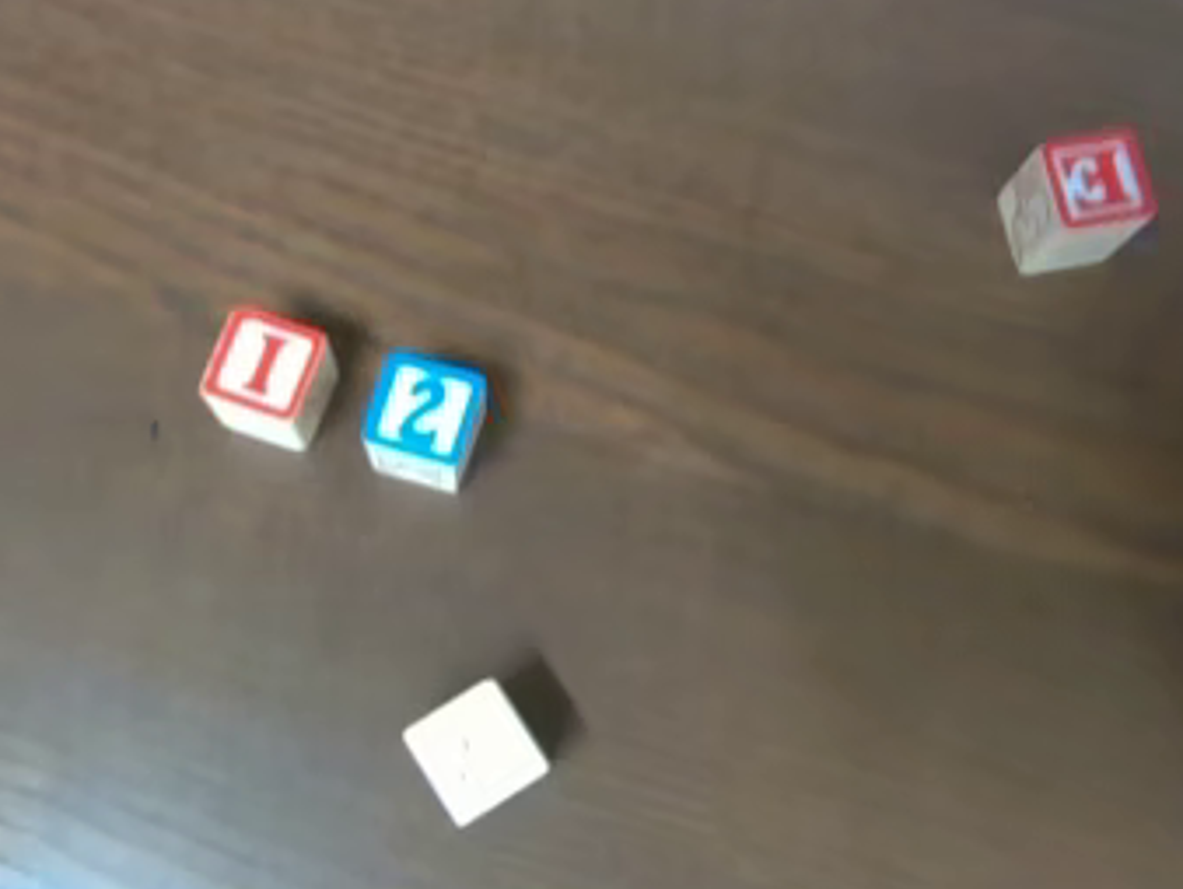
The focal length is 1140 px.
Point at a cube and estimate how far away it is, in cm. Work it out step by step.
Location: (1072, 197)
Edge pixels: (1058, 143), (1094, 260)
Size in the image = sqrt((1094 - 1058)**2 + (260 - 143)**2) = 122 px
True size ~ 3.8 cm
Depth = focal length * true size / size in the image = 1140 * 3.8 / 122 = 35.5 cm
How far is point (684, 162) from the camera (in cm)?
37.8
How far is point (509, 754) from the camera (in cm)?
31.6
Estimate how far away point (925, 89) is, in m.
0.38
